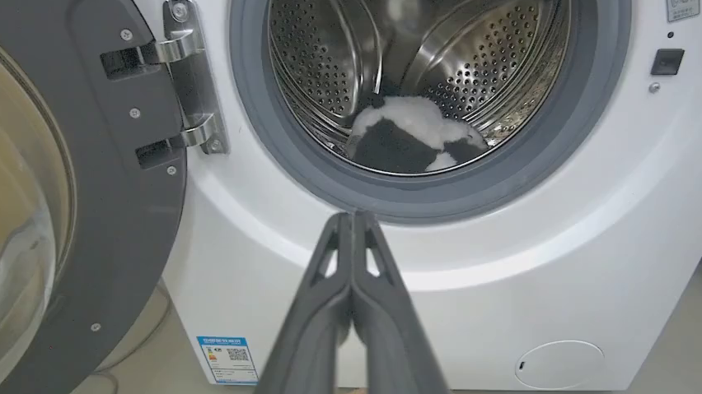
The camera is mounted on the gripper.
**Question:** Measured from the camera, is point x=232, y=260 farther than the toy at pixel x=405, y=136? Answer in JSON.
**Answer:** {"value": false}

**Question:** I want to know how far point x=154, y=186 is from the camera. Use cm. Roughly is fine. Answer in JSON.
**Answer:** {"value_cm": 35}

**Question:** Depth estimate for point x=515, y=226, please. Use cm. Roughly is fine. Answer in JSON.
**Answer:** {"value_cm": 43}

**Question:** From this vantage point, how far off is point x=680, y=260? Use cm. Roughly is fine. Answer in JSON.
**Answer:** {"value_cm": 42}

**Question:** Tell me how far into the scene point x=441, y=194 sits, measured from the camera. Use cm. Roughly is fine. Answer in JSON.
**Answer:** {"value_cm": 44}

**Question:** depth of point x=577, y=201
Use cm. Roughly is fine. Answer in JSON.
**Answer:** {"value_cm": 41}

